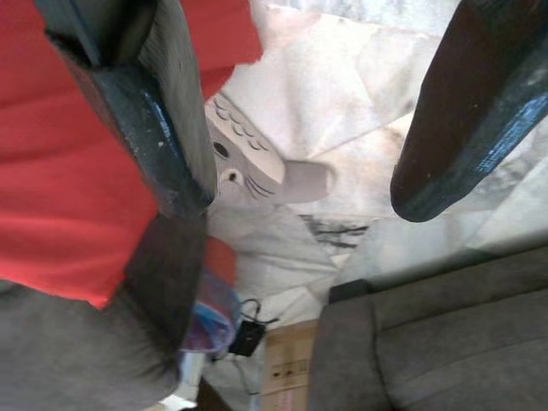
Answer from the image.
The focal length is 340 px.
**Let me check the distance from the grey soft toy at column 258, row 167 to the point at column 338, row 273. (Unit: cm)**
51.3

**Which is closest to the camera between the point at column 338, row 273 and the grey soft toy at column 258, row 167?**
grey soft toy at column 258, row 167

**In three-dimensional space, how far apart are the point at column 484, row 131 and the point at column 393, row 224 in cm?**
95.4

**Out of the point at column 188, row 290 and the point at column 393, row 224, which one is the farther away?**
point at column 393, row 224

